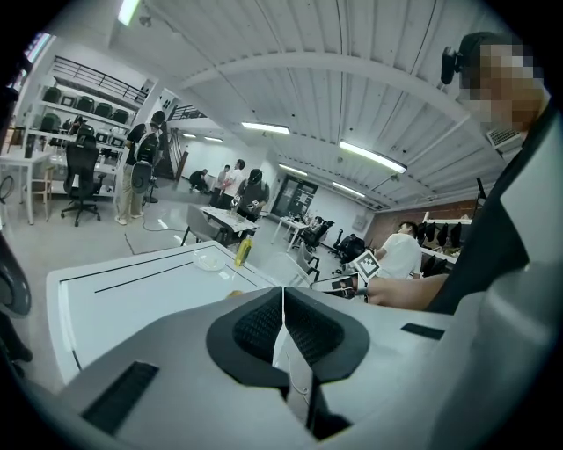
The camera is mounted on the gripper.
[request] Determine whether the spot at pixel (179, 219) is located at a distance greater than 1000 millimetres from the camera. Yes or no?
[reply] Yes
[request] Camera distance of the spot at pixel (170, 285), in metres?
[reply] 0.365 metres
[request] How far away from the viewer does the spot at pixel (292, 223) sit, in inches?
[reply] 148.0 inches
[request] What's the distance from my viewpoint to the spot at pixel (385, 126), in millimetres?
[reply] 1575 millimetres
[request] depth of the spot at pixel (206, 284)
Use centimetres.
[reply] 46.4 centimetres
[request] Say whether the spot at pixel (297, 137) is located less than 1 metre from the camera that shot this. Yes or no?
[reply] No
